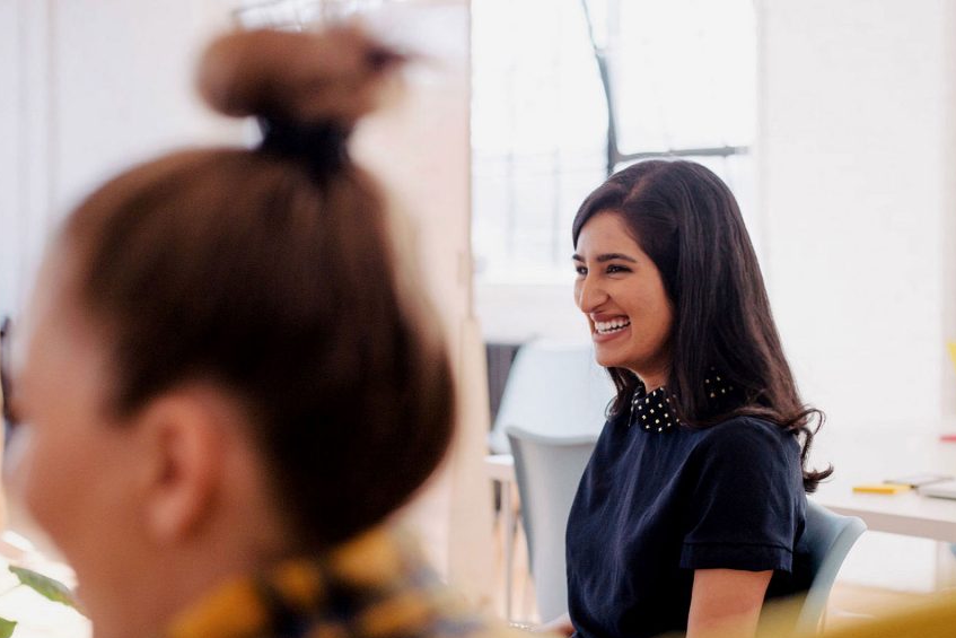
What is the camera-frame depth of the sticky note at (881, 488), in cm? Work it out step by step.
Edge pixels: (852, 488), (911, 488)
True size parallel to the image plane ~ 12.3 cm
Size in pixels = 911 - 852 = 59 px
Focal length ~ 1220 px
Depth = focal length * true size / size in pixels = 1220 * 12.3 / 59 = 254.3 cm
